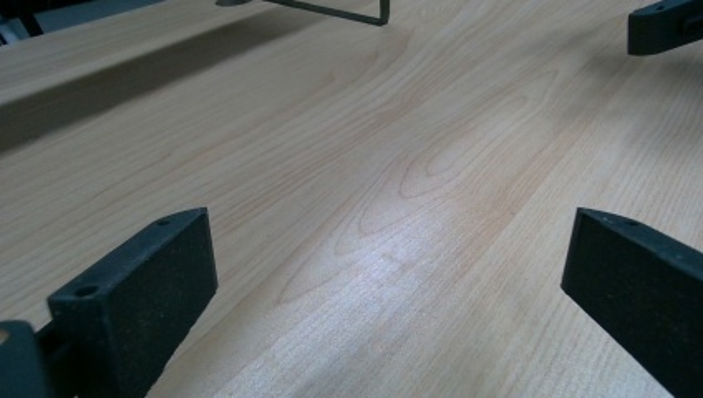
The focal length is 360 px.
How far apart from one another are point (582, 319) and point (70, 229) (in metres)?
0.166

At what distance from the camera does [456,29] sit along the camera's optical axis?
0.240 meters

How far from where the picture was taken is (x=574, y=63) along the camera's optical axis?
19.7cm

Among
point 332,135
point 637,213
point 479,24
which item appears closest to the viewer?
point 637,213

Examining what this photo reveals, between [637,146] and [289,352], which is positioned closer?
[289,352]

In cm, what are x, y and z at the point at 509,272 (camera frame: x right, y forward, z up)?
(4.7, 10.6, -2.2)

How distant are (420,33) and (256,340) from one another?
21.7 centimetres

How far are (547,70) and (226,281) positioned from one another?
192 mm

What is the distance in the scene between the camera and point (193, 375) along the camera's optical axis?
8.9 centimetres

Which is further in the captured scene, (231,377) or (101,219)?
(101,219)

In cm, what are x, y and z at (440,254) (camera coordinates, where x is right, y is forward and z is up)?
(2.7, 11.2, -1.7)

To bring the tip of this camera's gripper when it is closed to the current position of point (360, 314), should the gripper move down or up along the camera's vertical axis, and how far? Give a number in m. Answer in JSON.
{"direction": "down", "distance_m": 0.024}

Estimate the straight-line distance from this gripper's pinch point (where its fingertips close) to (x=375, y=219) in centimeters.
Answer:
1.0

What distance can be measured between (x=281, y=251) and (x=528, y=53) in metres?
0.186

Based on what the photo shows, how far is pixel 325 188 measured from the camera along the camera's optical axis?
13.6 centimetres

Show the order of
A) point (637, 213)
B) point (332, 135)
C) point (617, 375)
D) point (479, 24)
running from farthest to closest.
point (479, 24), point (332, 135), point (637, 213), point (617, 375)

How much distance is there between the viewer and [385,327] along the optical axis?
0.314 ft

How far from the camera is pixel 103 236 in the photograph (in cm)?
12.4

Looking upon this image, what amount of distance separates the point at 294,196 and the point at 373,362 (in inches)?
2.61

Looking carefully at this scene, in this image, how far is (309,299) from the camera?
0.103 m

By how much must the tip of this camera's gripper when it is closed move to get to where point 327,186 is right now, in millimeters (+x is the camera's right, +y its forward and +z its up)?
(-19, 23, 12)

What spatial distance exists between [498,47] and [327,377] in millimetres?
210

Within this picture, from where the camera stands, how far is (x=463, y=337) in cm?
9.3

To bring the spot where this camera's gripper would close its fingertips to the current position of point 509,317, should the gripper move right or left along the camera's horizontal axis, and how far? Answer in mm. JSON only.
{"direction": "right", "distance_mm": 33}

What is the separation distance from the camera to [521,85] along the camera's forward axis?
184 mm

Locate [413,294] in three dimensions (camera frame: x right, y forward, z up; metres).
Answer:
(0.018, 0.103, -0.027)
